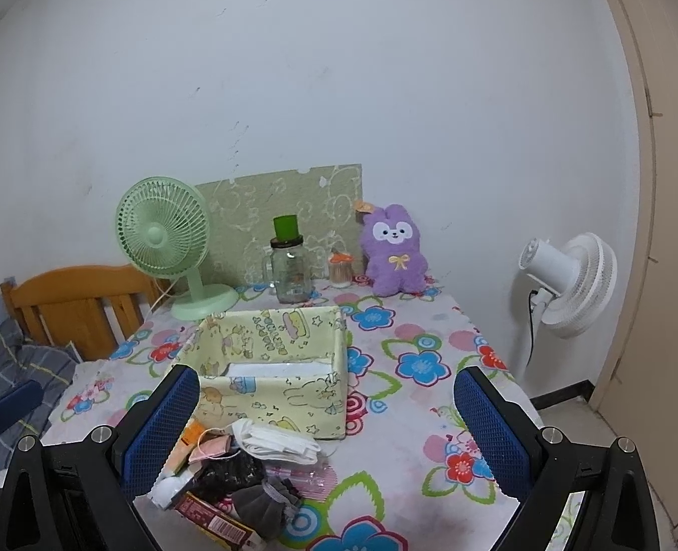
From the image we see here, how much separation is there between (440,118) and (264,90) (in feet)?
1.431

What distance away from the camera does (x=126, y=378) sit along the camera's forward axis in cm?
42.4

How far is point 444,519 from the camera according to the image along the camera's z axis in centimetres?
20.2

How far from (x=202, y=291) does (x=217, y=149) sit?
1.155 ft

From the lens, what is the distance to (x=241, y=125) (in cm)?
66.2

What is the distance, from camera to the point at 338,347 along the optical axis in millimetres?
325

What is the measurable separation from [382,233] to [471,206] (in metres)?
0.279

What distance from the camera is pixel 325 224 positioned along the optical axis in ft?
2.491

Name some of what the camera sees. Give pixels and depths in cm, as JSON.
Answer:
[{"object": "floral tabletop", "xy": [408, 443], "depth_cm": 29.8}]

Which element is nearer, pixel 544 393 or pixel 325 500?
pixel 325 500

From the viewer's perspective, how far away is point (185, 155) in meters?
0.676

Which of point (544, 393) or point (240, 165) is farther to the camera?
point (544, 393)

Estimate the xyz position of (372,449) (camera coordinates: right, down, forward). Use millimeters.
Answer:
(38, 189, 297)

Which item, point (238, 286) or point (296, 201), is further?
point (238, 286)

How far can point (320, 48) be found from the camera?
600mm

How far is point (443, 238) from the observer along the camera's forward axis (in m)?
0.780

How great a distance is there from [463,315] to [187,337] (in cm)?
54.1

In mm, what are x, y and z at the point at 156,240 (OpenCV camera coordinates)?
(-347, -68, 515)
